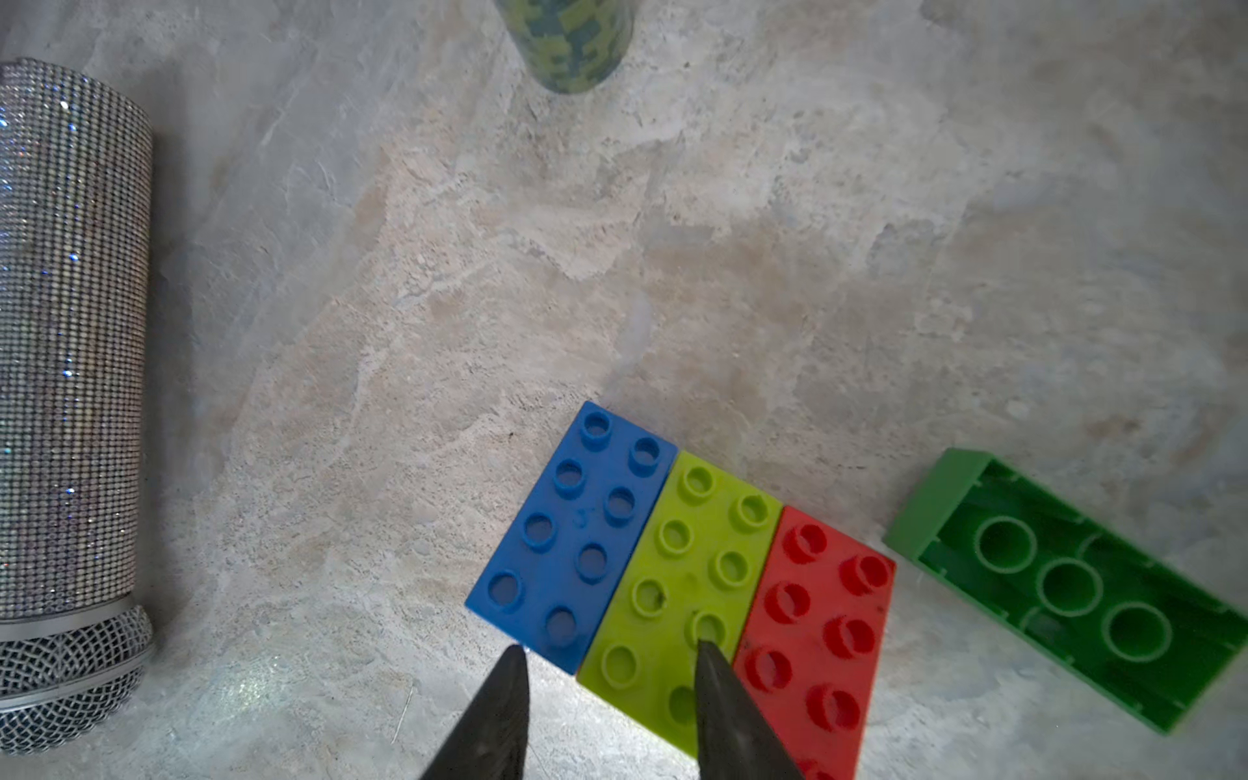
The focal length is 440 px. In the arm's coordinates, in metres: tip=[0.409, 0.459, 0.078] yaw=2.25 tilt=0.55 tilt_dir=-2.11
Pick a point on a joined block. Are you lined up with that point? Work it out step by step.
Joined block: pixel (674, 595)
Going straight down, the gripper lands at: (614, 647)
Offset right in the picture ≈ 0.013 m
Offset up in the picture ≈ 0.010 m
Picture right, in the arm's axes = (cos(yaw), sin(yaw)) = (cos(2.25), sin(2.25)) = (-0.628, 0.778)
Picture up, in the arm's axes = (-sin(yaw), cos(yaw)) = (-0.778, -0.628)
Move = offset right * picture right + offset up * picture up = 0.013 * (-0.628, 0.778) + 0.010 * (-0.778, -0.628) = (-0.016, 0.004) m
New position = tip + move = (0.409, 0.459) + (-0.016, 0.004) = (0.393, 0.463) m
Distance to move = sqrt((-0.016)^2 + 0.004^2) = 0.016 m
Lined up (within 0.02 m)? 0.016 < 0.02, so yes
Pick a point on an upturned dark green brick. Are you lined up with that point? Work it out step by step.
Upturned dark green brick: pixel (1066, 589)
Going straight down, the gripper lands at: (614, 647)
Offset right in the picture ≈ 0.104 m
Offset up in the picture ≈ 0.014 m
Picture right, in the arm's axes = (cos(yaw), sin(yaw)) = (cos(2.25), sin(2.25)) = (-0.628, 0.778)
Picture up, in the arm's axes = (-sin(yaw), cos(yaw)) = (-0.778, -0.628)
Move = offset right * picture right + offset up * picture up = 0.104 * (-0.628, 0.778) + 0.014 * (-0.778, -0.628) = (-0.076, 0.072) m
New position = tip + move = (0.409, 0.459) + (-0.076, 0.072) = (0.333, 0.531) m
Distance to move = sqrt((-0.076)^2 + 0.072^2) = 0.105 m
Lined up (within 0.02 m)? 0.105 >= 0.02, so no
